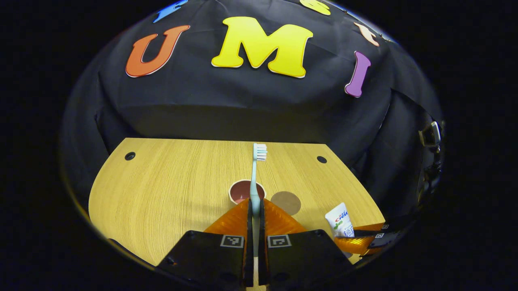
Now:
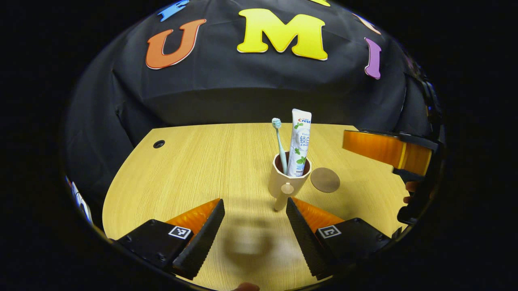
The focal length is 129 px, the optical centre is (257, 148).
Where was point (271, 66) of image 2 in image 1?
[243, 83]
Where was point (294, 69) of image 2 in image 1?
[266, 87]
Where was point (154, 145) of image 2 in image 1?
[126, 157]
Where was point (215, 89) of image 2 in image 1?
[186, 104]
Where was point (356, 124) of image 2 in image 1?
[329, 143]
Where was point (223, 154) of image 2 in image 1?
[187, 174]
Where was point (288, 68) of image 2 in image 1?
[261, 86]
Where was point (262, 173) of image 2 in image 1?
[223, 196]
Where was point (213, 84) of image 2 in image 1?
[184, 99]
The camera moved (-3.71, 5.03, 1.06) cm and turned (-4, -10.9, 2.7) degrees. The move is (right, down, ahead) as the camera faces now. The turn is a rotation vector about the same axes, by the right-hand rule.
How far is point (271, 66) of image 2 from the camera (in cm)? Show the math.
Match in image 1: (243, 83)
Lens distortion: too large to triangulate
Estimated depth ≈ 38.1 cm
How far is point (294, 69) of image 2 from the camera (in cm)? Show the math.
Match in image 1: (266, 87)
Lens distortion: too large to triangulate
Estimated depth ≈ 38.9 cm
